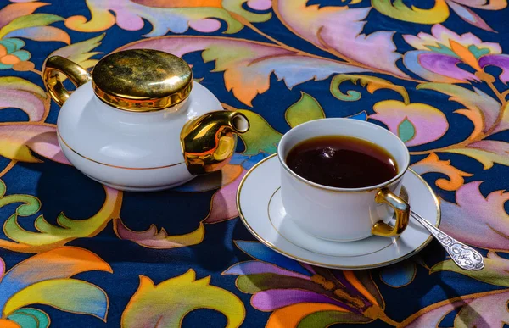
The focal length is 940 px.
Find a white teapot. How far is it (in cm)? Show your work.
Location: (140, 120)
Edges: (48, 91), (235, 146)
Apparent size = √((235 - 48)² + (146 - 91)²) = 195 px
Actual size ≈ 14.9 cm
Distance from the camera = focal length · actual size / apparent size = 940 · 14.9 / 195 = 71.8 cm
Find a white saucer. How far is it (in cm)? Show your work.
Location: (318, 249)
Edges: (238, 210), (432, 237)
Apparent size = √((432 - 238)² + (237 - 210)²) = 196 px
Actual size ≈ 14.4 cm
Distance from the camera = focal length · actual size / apparent size = 940 · 14.4 / 196 = 69.1 cm
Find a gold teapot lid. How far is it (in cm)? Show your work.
Location: (142, 80)
Edges: (92, 80), (192, 80)
Apparent size = 192 - 92 = 100 px
Actual size ≈ 7.6 cm
Distance from the camera = focal length · actual size / apparent size = 940 · 7.6 / 100 = 71.4 cm
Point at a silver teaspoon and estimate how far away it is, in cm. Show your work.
Location: (454, 247)
Edges: (411, 212), (482, 268)
Apparent size = √((482 - 411)² + (268 - 212)²) = 90 px
Actual size ≈ 6.4 cm
Distance from the camera = focal length · actual size / apparent size = 940 · 6.4 / 90 = 66.8 cm
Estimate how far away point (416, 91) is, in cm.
88.5
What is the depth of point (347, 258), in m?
0.666
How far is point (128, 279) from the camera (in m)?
0.668
